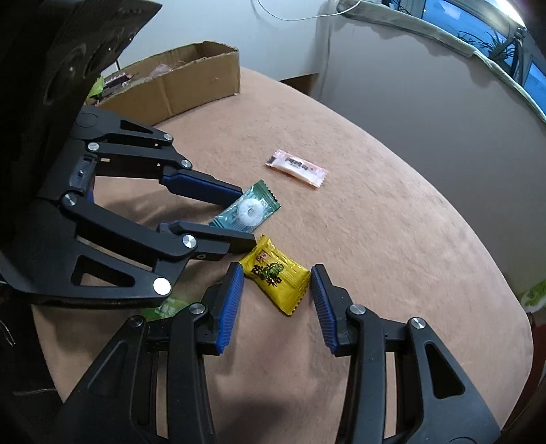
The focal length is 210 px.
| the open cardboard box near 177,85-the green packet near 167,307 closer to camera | green packet |
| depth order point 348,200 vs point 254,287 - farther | point 348,200 |
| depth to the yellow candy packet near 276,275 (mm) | 121 |
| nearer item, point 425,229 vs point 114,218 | point 114,218 |
